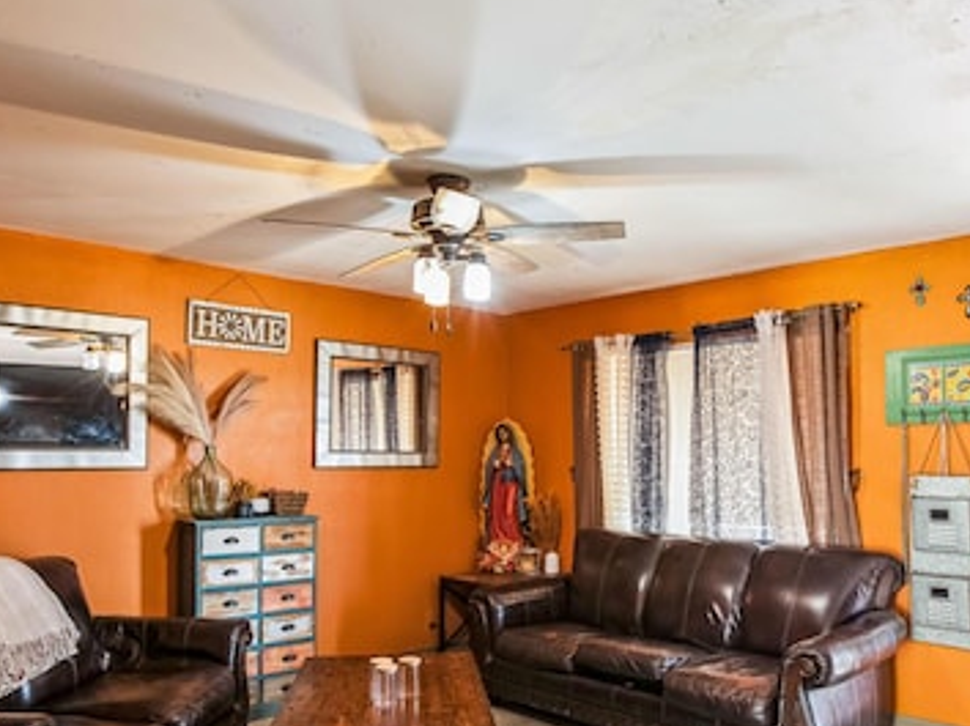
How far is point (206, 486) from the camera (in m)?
4.223
